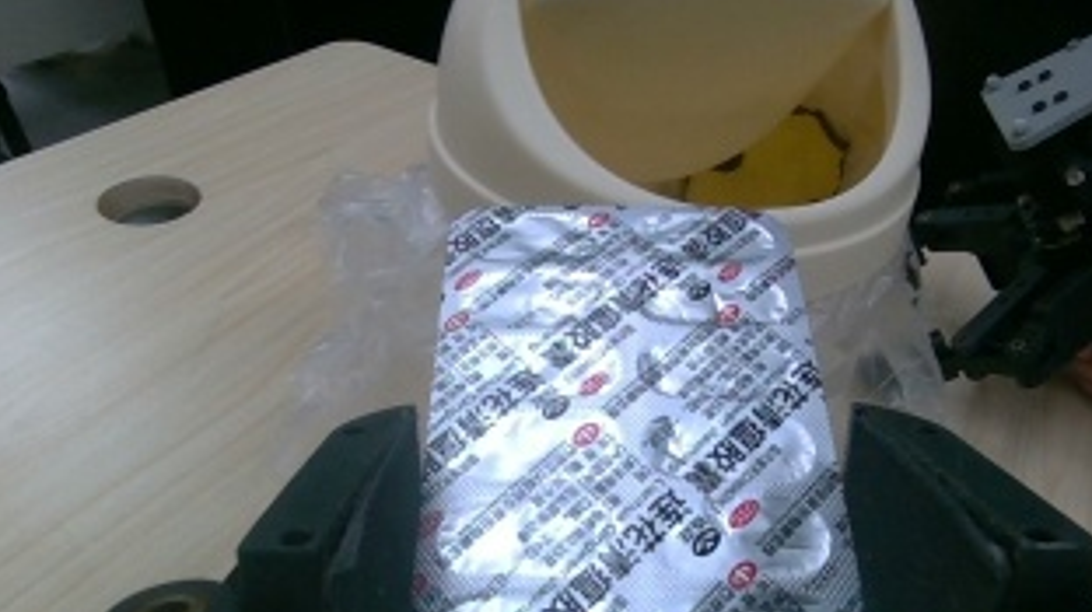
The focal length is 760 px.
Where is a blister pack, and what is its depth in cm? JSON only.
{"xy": [631, 466], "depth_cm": 10.0}
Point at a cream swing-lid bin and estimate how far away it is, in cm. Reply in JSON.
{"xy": [659, 99], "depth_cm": 21.0}
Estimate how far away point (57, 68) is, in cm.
180.4
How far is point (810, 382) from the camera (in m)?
0.109
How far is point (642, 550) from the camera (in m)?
0.094
